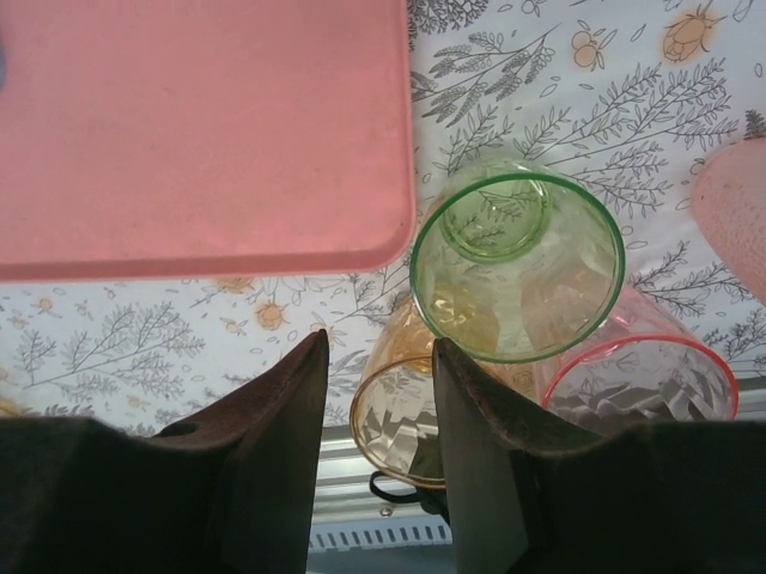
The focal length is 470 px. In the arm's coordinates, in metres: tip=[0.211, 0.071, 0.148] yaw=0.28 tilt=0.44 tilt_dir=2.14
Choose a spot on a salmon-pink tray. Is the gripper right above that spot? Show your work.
Salmon-pink tray: pixel (195, 136)
Spot straight below the gripper: (413, 220)
Gap right in the picture ≈ -0.124 m
Gap up in the picture ≈ 0.042 m
Picture right, in the arm's axes = (cos(yaw), sin(yaw)) = (cos(0.28), sin(0.28)) = (0.961, 0.276)
Picture up, in the arm's axes = (-sin(yaw), cos(yaw)) = (-0.276, 0.961)
Move = gap right × picture right + gap up × picture up = -0.124 × (0.961, 0.276) + 0.042 × (-0.276, 0.961) = (-0.131, 0.006) m
Target = tip + move = (0.211, 0.071) + (-0.131, 0.006) = (0.080, 0.077) m
Length of the move = √((-0.131)² + 0.006²) = 0.131 m
Lined up (within 0.02 m)? 0.131 ≥ 0.02, so no
